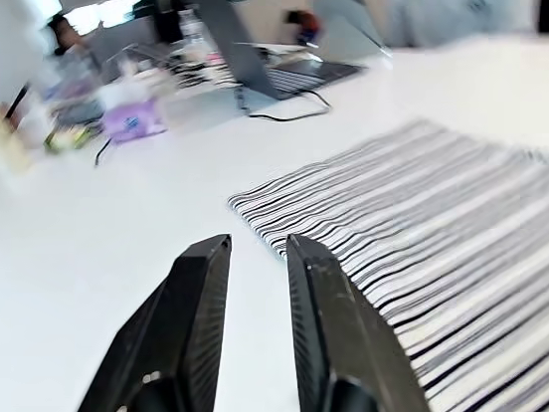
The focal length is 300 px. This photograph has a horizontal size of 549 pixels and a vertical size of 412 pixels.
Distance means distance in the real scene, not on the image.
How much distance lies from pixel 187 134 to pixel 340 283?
0.604 meters

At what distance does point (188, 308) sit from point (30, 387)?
9.80 inches

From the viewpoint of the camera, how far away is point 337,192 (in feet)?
1.173

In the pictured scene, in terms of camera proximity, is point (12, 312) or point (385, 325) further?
point (12, 312)

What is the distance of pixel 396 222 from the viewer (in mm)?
297

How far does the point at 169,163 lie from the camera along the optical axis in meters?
0.515

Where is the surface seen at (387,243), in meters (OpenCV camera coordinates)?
(0.103, 0.034, 0.274)

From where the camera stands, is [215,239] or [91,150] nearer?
[215,239]

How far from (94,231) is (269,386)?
0.302m

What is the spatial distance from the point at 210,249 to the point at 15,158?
29.16 inches

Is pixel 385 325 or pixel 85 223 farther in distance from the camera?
pixel 85 223

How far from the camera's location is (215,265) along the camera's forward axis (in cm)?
7.6

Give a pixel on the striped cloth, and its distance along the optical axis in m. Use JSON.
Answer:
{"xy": [464, 244], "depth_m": 0.259}

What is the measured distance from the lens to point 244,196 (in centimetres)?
38.6

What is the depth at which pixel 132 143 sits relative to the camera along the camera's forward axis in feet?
2.073

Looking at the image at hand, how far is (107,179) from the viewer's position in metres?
0.498

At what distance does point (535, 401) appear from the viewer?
15.8 cm

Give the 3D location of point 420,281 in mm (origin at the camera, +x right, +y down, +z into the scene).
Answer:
(114, 59, 235)
